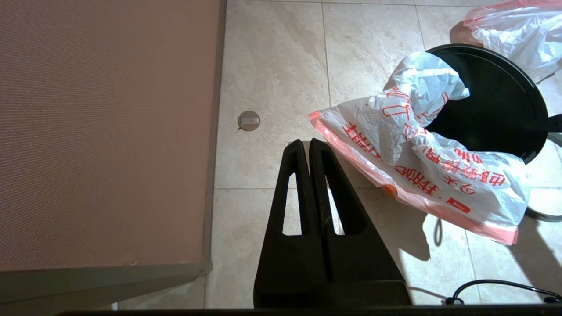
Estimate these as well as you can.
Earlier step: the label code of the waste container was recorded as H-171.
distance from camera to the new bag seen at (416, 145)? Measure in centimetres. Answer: 42.8 centimeters
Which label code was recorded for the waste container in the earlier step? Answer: H-171
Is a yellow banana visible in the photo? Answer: No, none is visible.
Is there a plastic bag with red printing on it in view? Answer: Yes, a plastic bag with red printing is in view.
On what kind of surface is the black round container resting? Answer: A light tiled floor
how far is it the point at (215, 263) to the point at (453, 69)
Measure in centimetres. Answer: 63.3 centimeters
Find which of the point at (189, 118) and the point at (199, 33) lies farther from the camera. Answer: the point at (199, 33)
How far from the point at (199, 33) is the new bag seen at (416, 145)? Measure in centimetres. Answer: 46.9 centimeters
